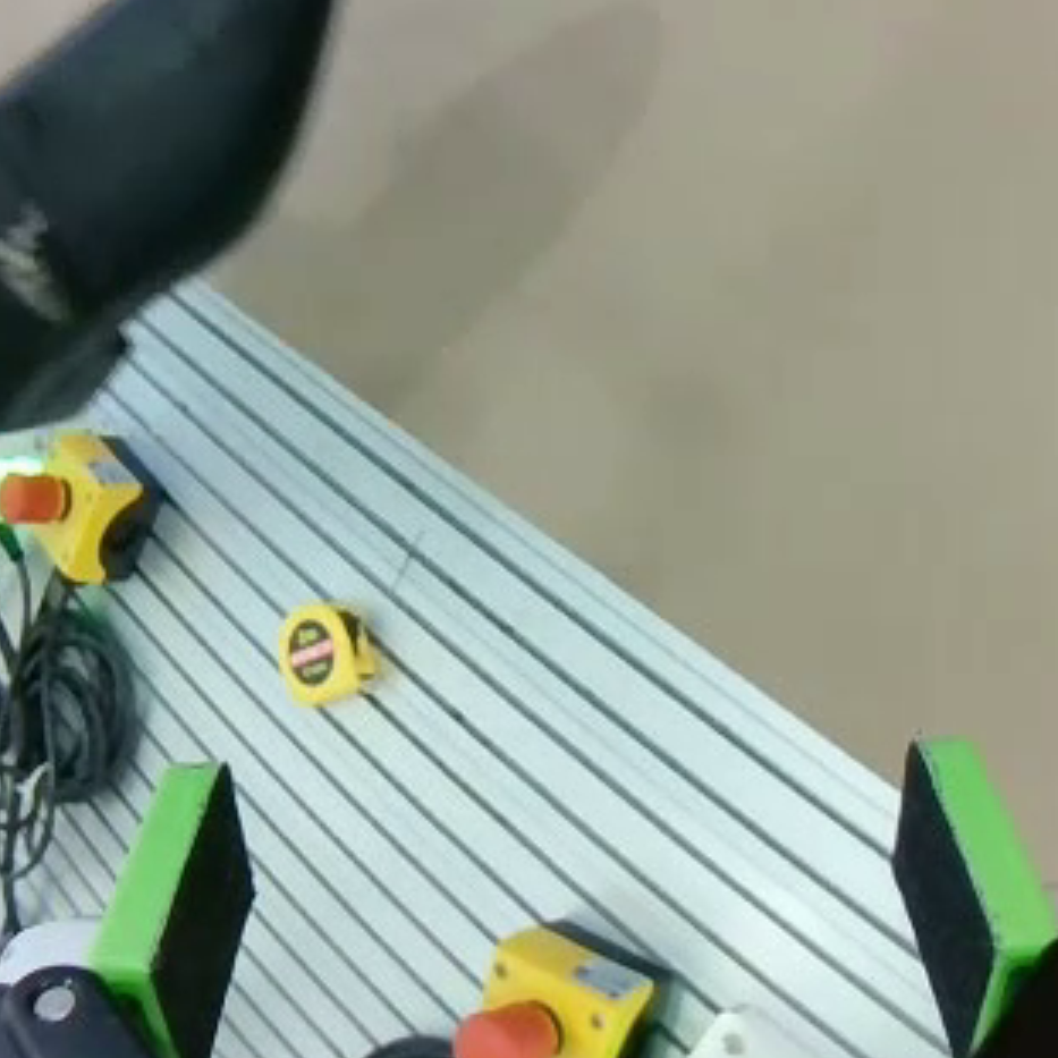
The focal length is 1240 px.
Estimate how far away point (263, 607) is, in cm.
77.0
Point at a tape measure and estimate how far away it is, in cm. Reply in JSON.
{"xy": [331, 658], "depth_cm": 70.3}
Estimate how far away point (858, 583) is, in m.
0.406
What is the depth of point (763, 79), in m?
0.441
